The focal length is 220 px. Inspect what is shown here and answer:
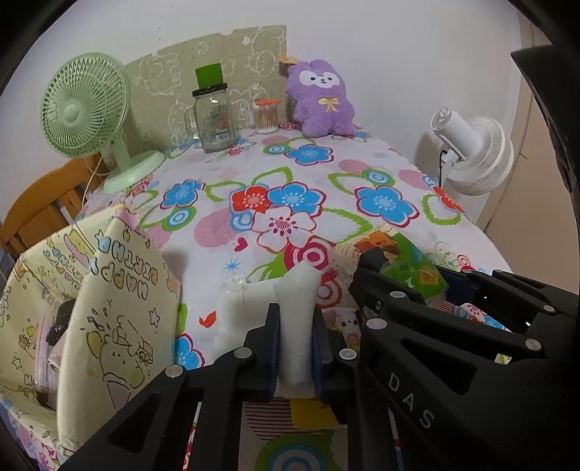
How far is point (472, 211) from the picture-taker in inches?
36.15

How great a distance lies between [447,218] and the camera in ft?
0.755

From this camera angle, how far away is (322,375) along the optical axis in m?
0.064

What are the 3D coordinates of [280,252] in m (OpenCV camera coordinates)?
(-0.011, -0.001, 0.208)

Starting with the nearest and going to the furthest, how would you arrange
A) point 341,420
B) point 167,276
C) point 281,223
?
point 341,420 < point 167,276 < point 281,223

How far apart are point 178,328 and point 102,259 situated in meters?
0.095

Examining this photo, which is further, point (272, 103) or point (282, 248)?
point (272, 103)

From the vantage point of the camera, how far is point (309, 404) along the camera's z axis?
9.5cm

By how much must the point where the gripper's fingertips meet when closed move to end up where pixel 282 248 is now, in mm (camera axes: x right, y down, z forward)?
(-9, -39, 81)

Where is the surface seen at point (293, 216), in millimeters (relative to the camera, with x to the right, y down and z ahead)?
(2, -41, 243)

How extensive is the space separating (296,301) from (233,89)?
0.550 m

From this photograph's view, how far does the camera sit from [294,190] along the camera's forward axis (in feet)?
0.911

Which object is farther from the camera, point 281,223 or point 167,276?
point 281,223

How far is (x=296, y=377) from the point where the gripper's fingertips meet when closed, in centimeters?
4.9

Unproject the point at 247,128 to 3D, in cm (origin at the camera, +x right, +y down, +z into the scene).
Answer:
(-11.6, -32.3, 50.3)

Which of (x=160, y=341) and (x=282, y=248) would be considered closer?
(x=160, y=341)

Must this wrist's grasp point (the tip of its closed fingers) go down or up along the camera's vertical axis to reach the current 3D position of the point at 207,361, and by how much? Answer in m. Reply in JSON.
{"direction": "down", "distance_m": 0.044}

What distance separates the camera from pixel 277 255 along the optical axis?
206 mm

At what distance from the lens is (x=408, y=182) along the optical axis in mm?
286

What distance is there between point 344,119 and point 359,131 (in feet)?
0.226

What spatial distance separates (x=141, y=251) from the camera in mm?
126

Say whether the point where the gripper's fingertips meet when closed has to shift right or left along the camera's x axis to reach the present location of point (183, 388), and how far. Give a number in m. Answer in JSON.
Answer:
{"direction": "left", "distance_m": 0.034}

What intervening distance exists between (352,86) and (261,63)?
9.74 inches

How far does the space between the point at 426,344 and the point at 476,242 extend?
0.778 ft

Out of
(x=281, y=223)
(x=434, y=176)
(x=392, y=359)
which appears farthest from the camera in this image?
(x=434, y=176)

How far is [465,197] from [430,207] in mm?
946

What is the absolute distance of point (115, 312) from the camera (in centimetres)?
8.6
